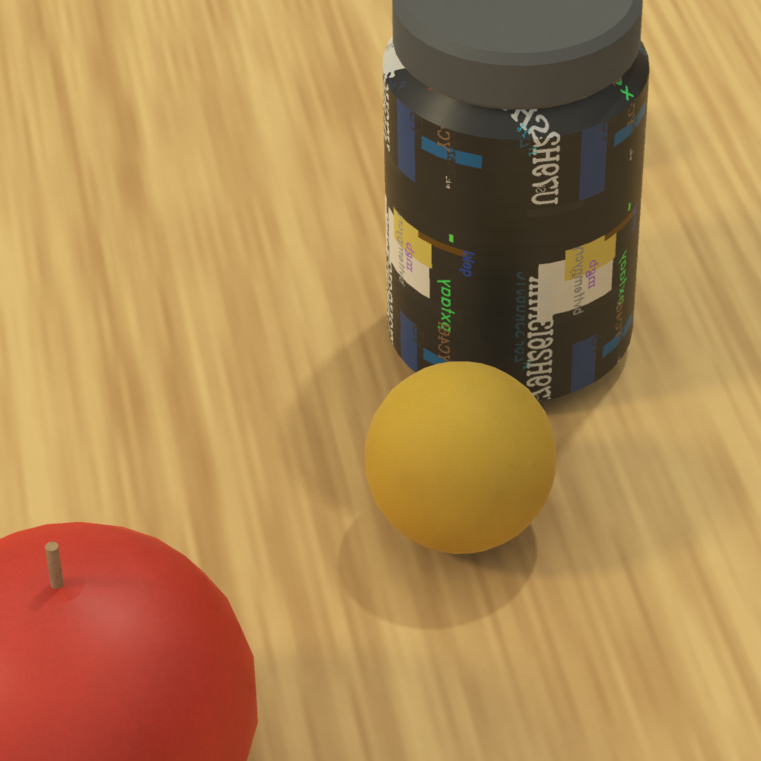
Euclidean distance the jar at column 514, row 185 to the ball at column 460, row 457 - 6 centimetres
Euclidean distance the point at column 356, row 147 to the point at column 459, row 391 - 16 centimetres
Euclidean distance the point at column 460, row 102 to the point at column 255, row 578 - 12 centimetres
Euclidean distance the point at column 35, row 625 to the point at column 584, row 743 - 13 centimetres
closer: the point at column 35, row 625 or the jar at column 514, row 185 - The point at column 35, row 625
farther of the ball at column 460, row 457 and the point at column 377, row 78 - The point at column 377, row 78
